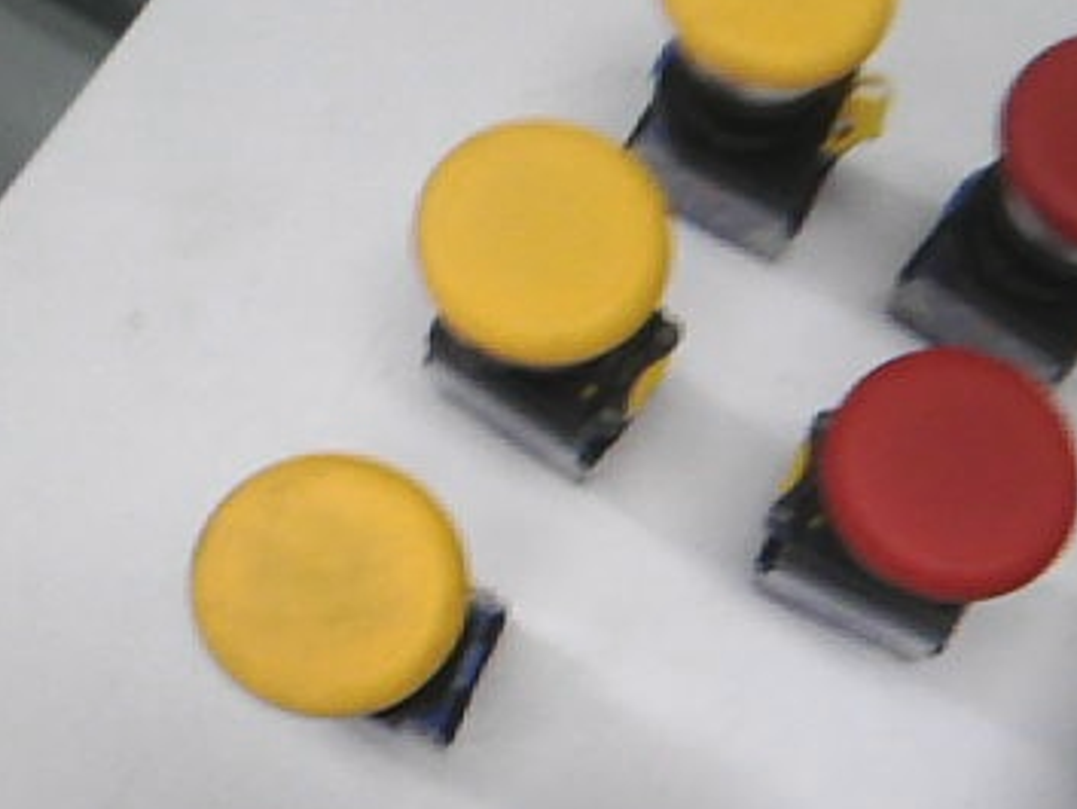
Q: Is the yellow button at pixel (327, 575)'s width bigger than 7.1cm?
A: No
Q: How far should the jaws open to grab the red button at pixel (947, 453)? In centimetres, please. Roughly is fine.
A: It measures about 4cm.
